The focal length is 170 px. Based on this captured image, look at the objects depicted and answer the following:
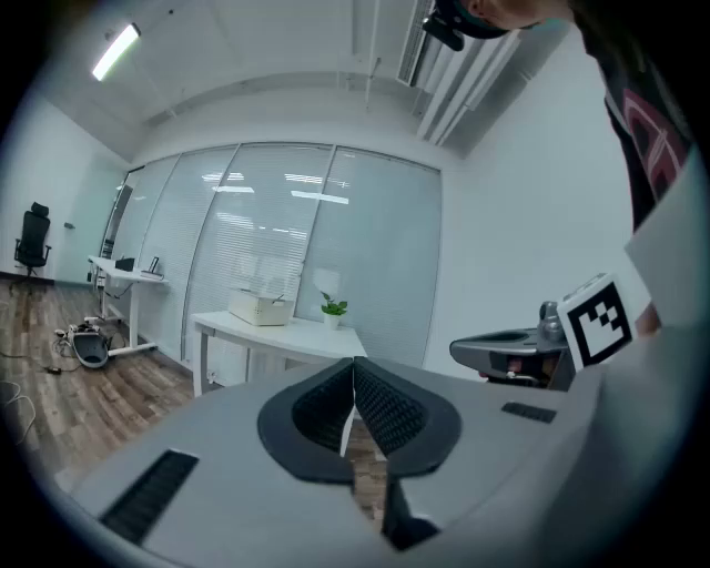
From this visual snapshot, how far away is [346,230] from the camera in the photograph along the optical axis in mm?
1300

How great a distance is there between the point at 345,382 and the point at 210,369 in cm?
182.5

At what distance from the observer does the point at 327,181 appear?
1.34 meters

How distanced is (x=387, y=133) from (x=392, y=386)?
2128 mm

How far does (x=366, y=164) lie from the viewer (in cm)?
137.7

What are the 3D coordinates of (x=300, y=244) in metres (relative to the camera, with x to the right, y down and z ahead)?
(-0.420, -0.282, 1.267)

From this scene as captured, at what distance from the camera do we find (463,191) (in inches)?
55.10

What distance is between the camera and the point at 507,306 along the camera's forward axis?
79.5 cm

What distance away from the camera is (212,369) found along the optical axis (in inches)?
44.83

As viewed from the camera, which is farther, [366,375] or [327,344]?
[327,344]

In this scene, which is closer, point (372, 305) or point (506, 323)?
point (506, 323)

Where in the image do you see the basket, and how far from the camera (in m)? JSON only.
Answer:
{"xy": [261, 308], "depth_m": 0.733}

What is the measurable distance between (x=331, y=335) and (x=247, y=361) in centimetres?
84.9

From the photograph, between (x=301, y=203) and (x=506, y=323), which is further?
(x=301, y=203)

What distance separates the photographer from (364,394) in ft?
0.30

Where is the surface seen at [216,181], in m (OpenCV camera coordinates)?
(-1.405, -1.021, 1.288)

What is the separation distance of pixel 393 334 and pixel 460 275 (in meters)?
0.76

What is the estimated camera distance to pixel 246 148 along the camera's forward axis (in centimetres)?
134.5
